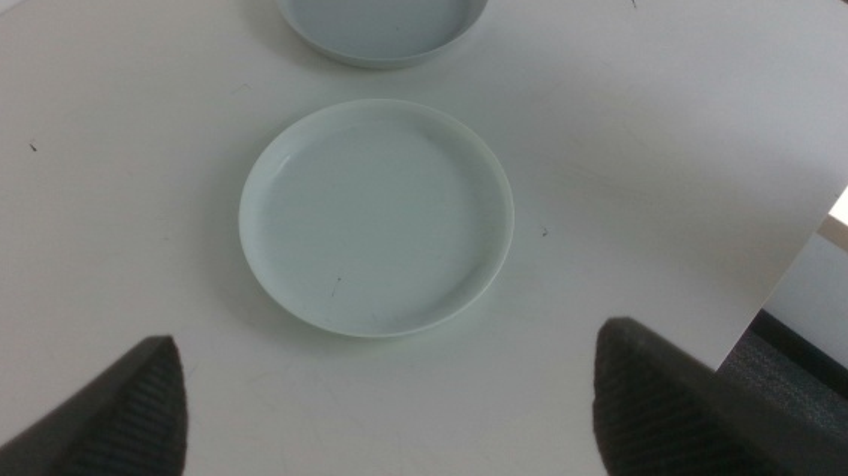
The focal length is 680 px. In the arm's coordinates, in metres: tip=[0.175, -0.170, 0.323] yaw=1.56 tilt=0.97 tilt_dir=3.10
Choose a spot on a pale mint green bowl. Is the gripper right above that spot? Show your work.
Pale mint green bowl: at (376, 216)
Going straight down, the gripper lands: below the image
Offset right in the image ≈ 0.011 m
Offset up in the image ≈ 0.229 m
Image right, in the arm's axes = (cos(yaw), sin(yaw)) = (cos(1.56), sin(1.56)) = (0.011, 1.000)
Image up, in the arm's axes = (-sin(yaw), cos(yaw)) = (-1.000, 0.011)
Move = offset right * image right + offset up * image up = 0.011 * (0.011, 1.000) + 0.229 * (-1.000, 0.011) = (-0.229, 0.014) m
Goal = tip + move = (0.175, -0.170) + (-0.229, 0.014) = (-0.054, -0.156) m
Length of the move = sqrt((-0.229)^2 + 0.014^2) = 0.229 m
Lined up (within 0.02 m)? 0.229 >= 0.02, so no
